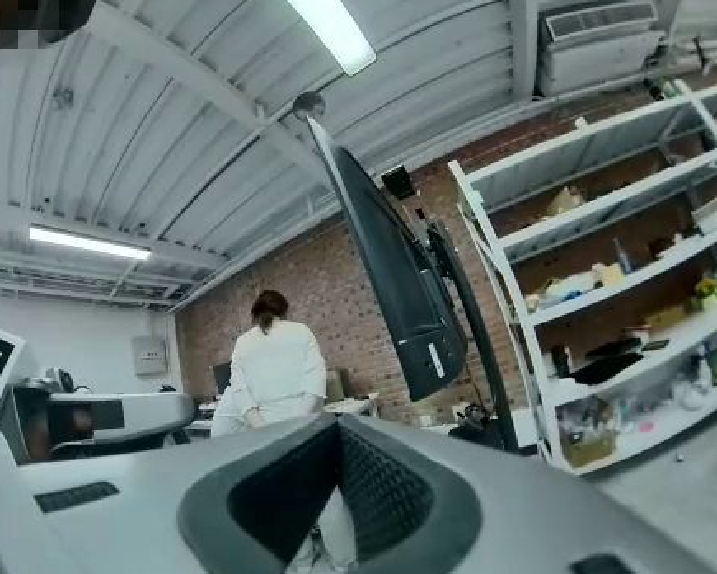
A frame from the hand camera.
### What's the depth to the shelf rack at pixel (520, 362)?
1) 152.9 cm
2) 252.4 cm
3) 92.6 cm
1

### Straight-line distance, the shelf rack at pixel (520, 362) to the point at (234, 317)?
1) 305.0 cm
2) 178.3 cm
1

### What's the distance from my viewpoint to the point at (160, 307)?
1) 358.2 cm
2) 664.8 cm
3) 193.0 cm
1

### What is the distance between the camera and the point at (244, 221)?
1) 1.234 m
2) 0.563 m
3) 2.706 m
3

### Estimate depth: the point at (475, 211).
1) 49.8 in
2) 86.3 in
1

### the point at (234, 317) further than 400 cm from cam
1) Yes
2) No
2

